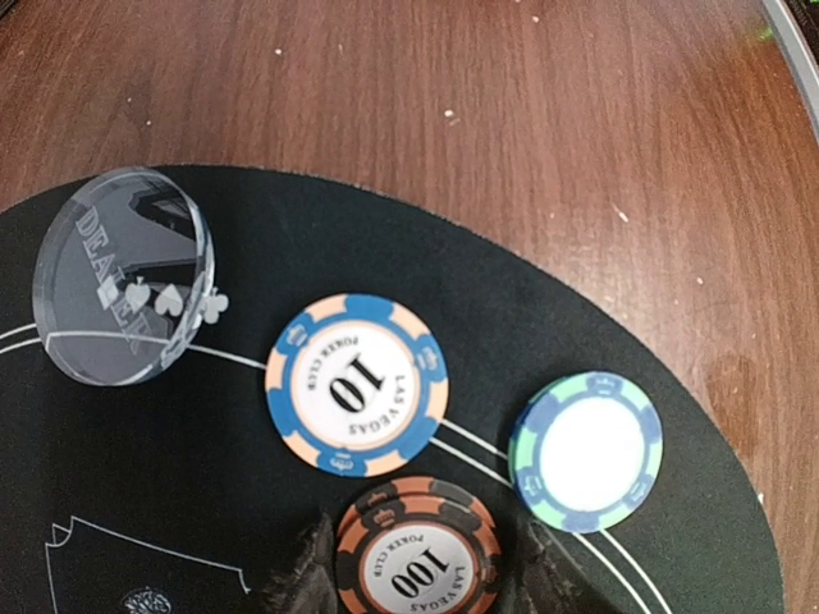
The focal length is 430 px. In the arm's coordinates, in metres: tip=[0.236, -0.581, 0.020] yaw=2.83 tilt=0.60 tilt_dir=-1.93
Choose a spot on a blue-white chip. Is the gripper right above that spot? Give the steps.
Blue-white chip: pixel (356, 383)
Spot straight below the gripper: (425, 543)
Offset right in the image ≈ -0.015 m
Offset up in the image ≈ 0.038 m
Image right, in the arm's axes = (cos(yaw), sin(yaw)) = (cos(2.83), sin(2.83)) = (-0.952, 0.307)
Image up, in the arm's axes = (-sin(yaw), cos(yaw)) = (-0.307, -0.952)
Move = offset right * image right + offset up * image up = -0.015 * (-0.952, 0.307) + 0.038 * (-0.307, -0.952) = (0.003, -0.041) m
New position = tip + move = (0.236, -0.581) + (0.003, -0.041) = (0.239, -0.622) m
Length of the move = sqrt(0.003^2 + (-0.041)^2) = 0.041 m
Lined up (within 0.02 m)? 0.041 >= 0.02, so no
